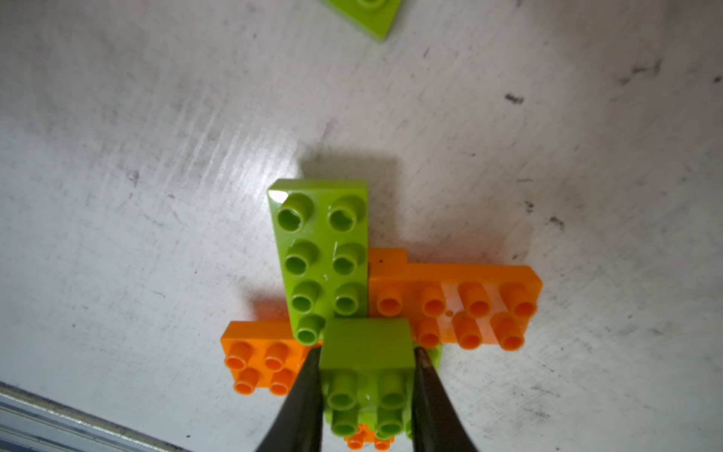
Question: the camera and the lime-green blade at pixel x=321, y=255 less than 19 cm apart?
Answer: yes

Question: Is the point at x=213, y=359 located more distant from the camera compared to the orange blade at pixel x=454, y=302?
Answer: yes

Question: Figure out whether the point at x=653, y=66 or the point at x=589, y=225 is nearer the camera.
Answer: the point at x=653, y=66

Question: Checking: how far is the point at x=467, y=405 from my camera right now?
Answer: 16.4 cm

Question: How far is the point at x=490, y=431 from me, looking through this camera?
Answer: 17.7 cm

Question: how far away is the point at x=86, y=181 from the camera in this shot
Answer: 9.9 cm

Question: Let me check the distance from the lime-green blade at pixel x=321, y=255 to the orange blade at pixel x=454, y=302.
Answer: 5.5 cm

